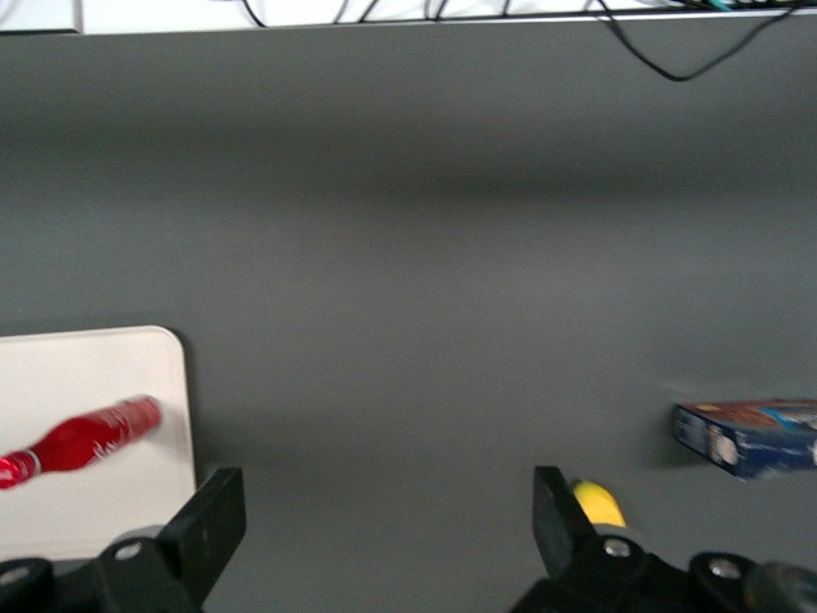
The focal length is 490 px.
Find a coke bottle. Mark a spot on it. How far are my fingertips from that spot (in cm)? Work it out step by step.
Where the fingertips would meet: at (383, 476), depth ≈ 15.5 cm
Coke bottle: at (89, 437), depth ≈ 43.0 cm
Forward = object depth − fingertip depth = 43.0 − 15.5 = 27.5 cm
Right of the fingertips ≈ -27.6 cm
Down from the fingertips ≈ 6.2 cm
Total distance = √(forward² + right² + down²) = √(27.5² + (-27.6)² + 6.2²) = 39.5 cm
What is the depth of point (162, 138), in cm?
57.3
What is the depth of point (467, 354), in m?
0.572
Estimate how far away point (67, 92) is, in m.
0.570
